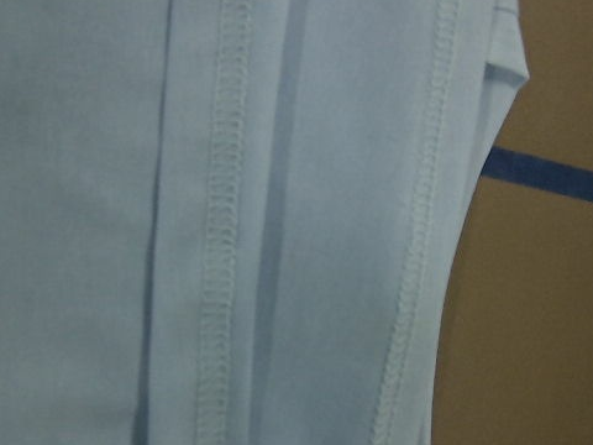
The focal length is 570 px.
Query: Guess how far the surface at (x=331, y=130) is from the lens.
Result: 15.5 cm from the camera.
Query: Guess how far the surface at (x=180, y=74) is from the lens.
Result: 14.0 cm from the camera.
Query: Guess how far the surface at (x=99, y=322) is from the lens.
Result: 13.4 cm from the camera.
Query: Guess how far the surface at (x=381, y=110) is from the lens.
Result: 15.9 cm from the camera.
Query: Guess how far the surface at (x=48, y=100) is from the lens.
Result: 13.0 cm from the camera.
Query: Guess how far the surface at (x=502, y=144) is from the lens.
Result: 17.6 cm from the camera.
